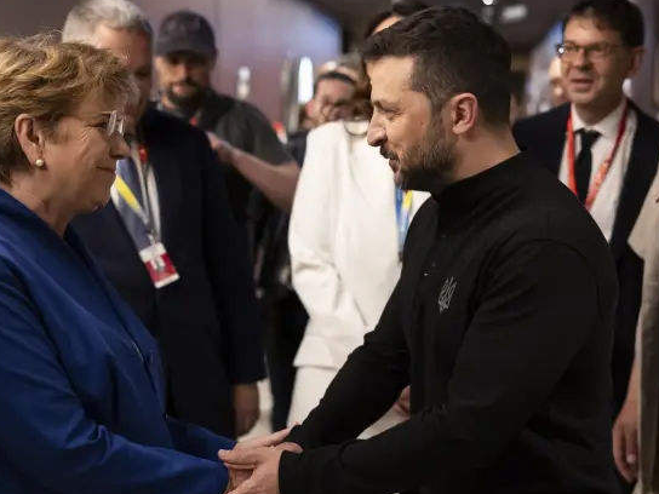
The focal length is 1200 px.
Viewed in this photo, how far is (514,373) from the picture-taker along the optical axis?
1.72 metres

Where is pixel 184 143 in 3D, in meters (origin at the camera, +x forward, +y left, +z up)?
(2.99, 0.36, 0.26)

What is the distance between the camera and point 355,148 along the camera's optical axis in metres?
3.00

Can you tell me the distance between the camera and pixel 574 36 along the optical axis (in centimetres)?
317

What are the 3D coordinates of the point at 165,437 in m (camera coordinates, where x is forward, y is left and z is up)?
(1.78, 0.25, -0.29)

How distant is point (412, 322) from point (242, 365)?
119cm

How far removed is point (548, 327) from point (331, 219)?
1314mm

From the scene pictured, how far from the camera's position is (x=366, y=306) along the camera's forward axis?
9.49ft

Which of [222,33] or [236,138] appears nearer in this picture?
[236,138]

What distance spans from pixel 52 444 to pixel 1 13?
482cm

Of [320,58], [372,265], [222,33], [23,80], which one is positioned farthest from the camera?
[320,58]

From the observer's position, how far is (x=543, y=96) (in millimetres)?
13166

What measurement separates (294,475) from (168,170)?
4.15ft

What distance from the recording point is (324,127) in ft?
10.1

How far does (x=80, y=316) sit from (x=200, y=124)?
2.35 metres

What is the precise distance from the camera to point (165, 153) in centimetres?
294

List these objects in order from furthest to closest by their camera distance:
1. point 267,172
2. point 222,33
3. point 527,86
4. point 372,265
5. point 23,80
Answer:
point 527,86
point 222,33
point 267,172
point 372,265
point 23,80

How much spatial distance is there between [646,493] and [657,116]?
15.8 ft

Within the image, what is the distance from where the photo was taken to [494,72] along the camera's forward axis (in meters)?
1.90

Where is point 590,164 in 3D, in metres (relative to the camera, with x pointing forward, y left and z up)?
(3.16, -0.67, 0.21)

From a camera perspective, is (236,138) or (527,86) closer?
(236,138)

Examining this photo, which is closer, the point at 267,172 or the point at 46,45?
the point at 46,45

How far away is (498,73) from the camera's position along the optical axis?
1.90 metres
